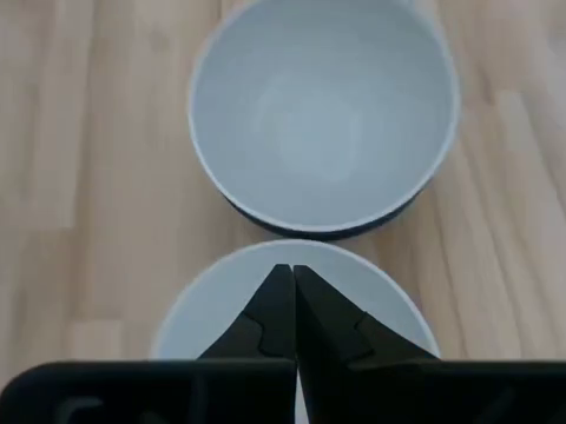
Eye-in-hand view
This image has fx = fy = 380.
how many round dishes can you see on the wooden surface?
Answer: there are two round dishes.
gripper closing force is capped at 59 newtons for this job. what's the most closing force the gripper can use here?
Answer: the gripper can use at most 59 newtons.
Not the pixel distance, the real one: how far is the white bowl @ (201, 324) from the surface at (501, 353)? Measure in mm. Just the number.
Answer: 209
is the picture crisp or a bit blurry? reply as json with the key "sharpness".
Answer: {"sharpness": "a bit blurry"}
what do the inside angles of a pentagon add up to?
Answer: they add up to 540 degrees.
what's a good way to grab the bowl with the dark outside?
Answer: gently pinch its rim
